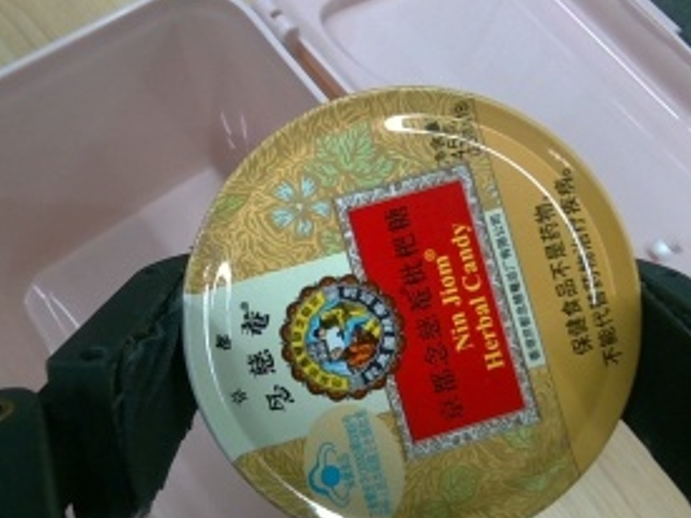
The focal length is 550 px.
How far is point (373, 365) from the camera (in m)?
0.079
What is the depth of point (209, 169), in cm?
31.0
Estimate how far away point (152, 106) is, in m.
0.243
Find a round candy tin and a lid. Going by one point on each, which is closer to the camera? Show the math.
Round candy tin: at (410, 295), depth ≈ 7.9 cm
Lid: at (516, 26), depth ≈ 26.0 cm
Comparison: 7.9 < 26.0
Closer to the camera: round candy tin
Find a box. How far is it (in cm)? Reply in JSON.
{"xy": [3, 202], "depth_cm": 23.0}
